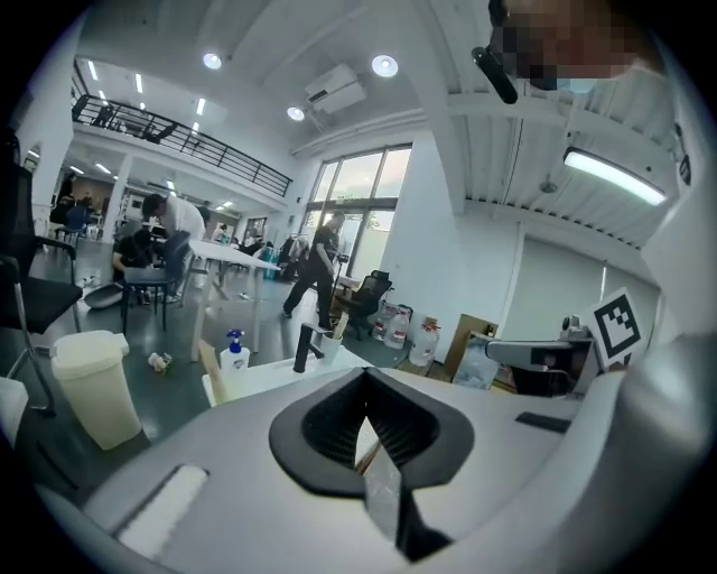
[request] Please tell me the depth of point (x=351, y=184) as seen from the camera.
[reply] 4.50 meters.
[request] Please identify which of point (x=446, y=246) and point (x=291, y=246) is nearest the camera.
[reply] Point (x=446, y=246).
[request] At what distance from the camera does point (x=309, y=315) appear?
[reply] 2.63 meters.
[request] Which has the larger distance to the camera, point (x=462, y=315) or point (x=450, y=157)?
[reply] Point (x=462, y=315).
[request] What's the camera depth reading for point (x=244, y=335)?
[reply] 1.41 meters.
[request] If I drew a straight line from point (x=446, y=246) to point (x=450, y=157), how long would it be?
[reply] 1.56 meters.
